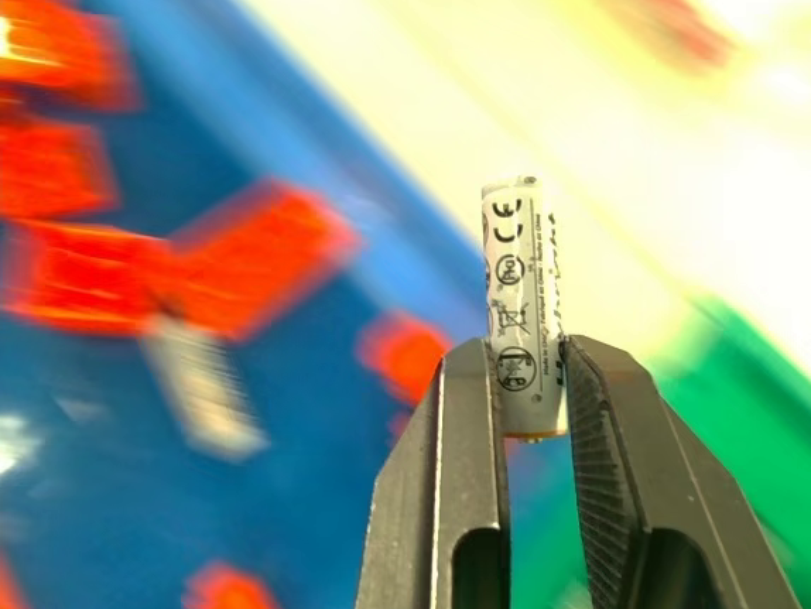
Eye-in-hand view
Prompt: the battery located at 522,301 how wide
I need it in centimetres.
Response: about 1.3 centimetres

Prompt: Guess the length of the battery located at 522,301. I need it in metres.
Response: about 0.049 metres

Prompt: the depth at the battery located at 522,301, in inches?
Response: about 4.0 inches

